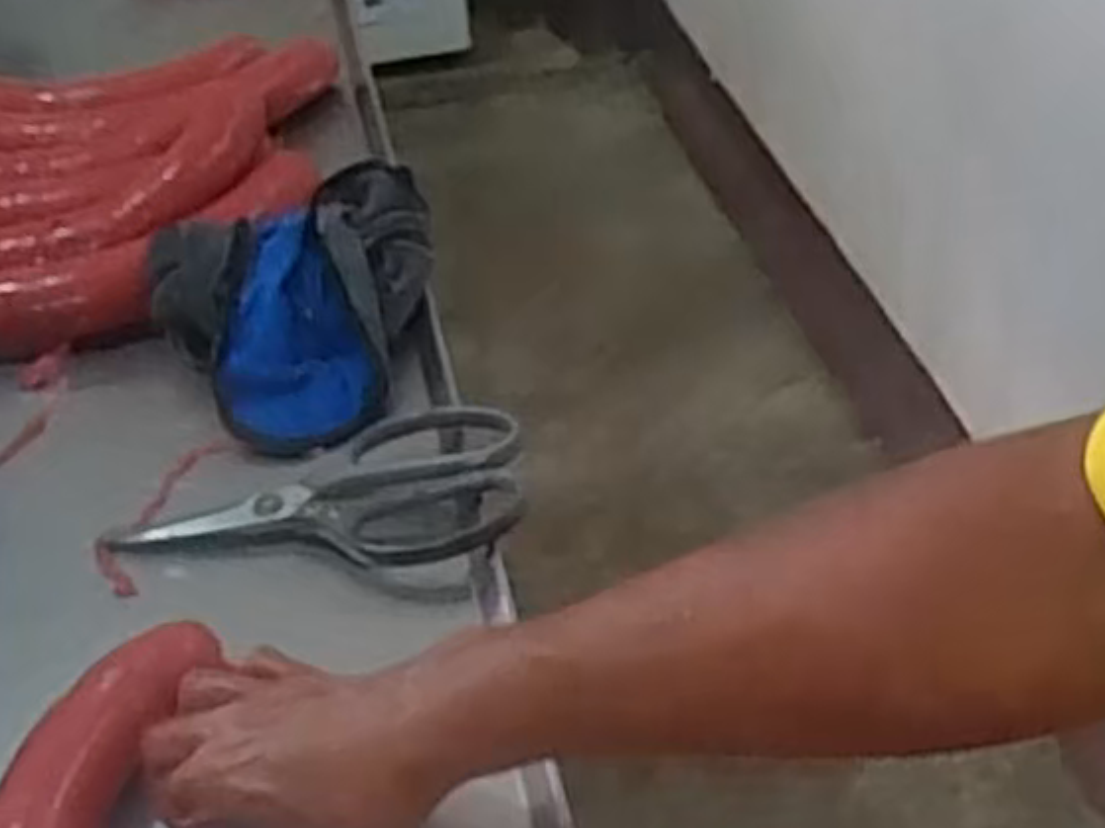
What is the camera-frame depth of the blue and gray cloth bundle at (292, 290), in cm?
73.3
